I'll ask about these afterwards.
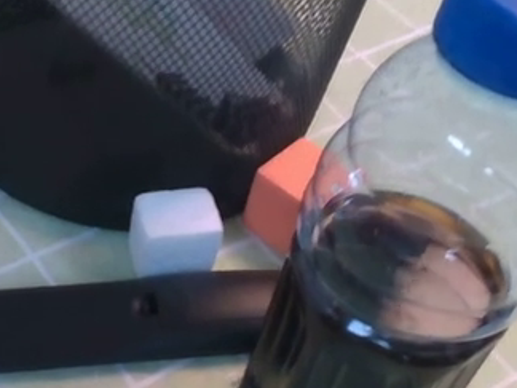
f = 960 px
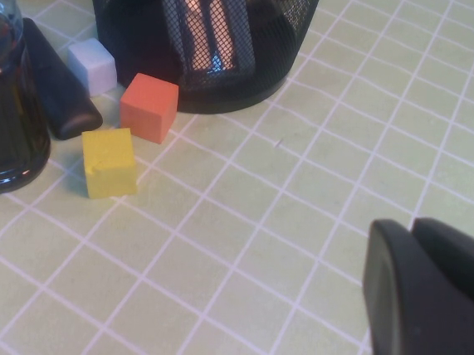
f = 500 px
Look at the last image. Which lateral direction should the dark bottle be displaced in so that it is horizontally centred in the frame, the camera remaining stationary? right
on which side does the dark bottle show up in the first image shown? right
